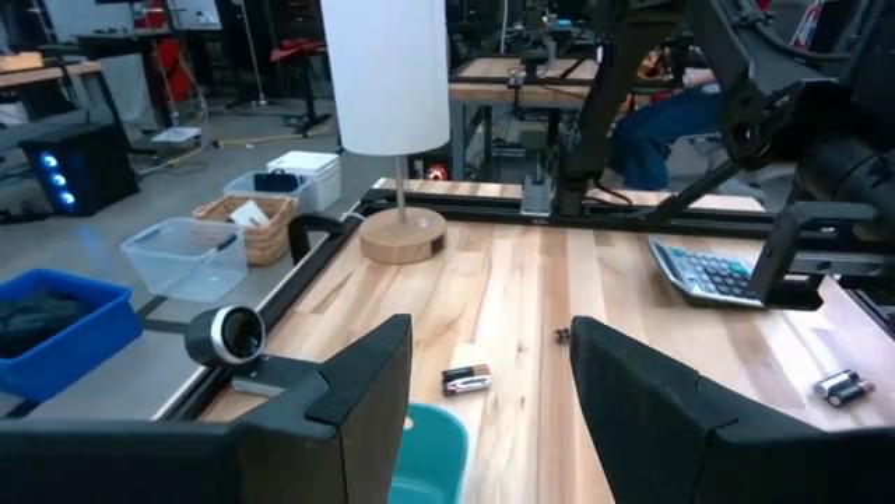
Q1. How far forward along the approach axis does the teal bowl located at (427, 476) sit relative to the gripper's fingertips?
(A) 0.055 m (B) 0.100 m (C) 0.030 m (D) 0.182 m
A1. (D)

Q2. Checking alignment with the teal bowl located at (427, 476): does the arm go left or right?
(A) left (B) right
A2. (A)

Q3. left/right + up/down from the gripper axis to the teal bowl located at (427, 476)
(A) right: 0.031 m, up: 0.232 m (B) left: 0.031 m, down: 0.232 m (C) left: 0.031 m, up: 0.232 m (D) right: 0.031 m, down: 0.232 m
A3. (B)

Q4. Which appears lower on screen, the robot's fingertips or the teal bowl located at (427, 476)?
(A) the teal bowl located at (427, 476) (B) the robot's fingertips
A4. (A)

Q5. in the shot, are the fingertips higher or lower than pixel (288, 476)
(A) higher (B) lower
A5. (A)

